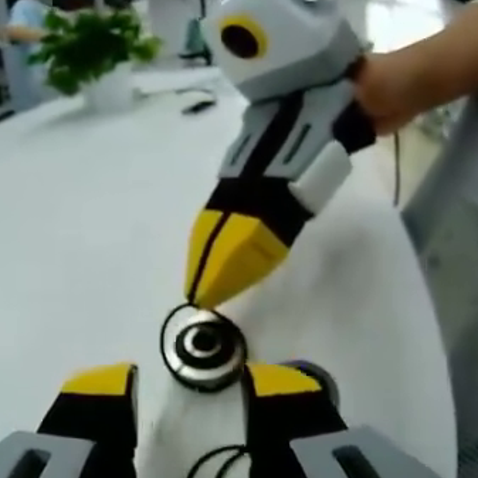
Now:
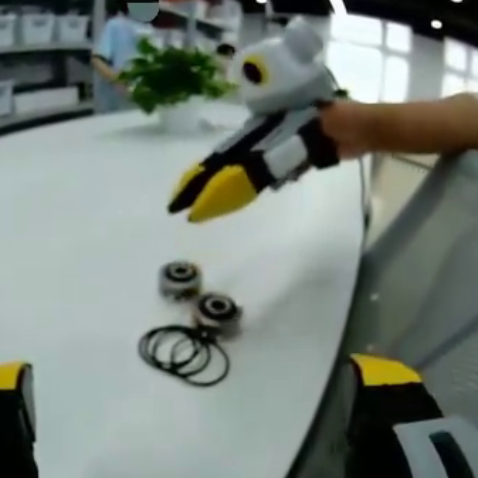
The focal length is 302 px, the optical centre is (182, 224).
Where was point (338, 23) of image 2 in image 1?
out of view
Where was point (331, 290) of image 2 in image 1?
[400, 283]
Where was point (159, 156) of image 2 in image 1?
[95, 142]
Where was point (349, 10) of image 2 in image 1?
out of view
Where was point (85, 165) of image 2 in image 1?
[8, 176]
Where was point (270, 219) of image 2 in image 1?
hidden
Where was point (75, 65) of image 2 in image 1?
out of view
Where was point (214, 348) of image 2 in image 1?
hidden
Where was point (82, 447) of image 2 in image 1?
out of view
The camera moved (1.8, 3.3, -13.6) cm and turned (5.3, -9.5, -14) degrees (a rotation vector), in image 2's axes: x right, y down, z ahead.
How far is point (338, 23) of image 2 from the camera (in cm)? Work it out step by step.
Same point in image 1: out of view, so can't triangulate
Estimated depth: about 340.0 cm
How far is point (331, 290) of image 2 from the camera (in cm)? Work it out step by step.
Same point in image 1: (400, 283)
Lens distortion: too large to triangulate
Estimated depth: about 28.0 cm
